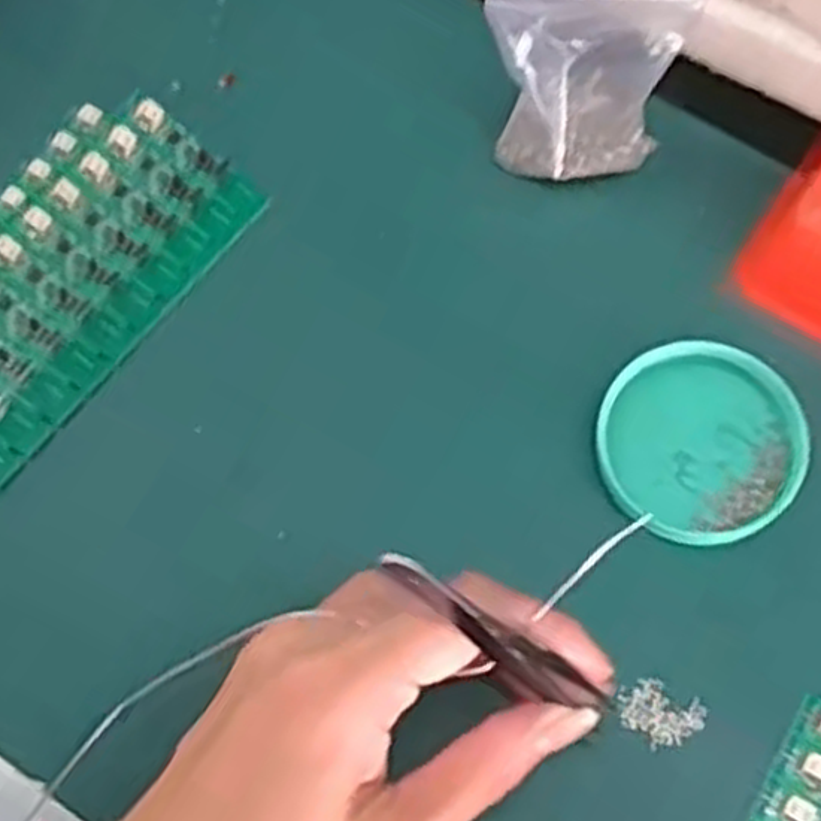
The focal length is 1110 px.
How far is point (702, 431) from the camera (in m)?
0.358
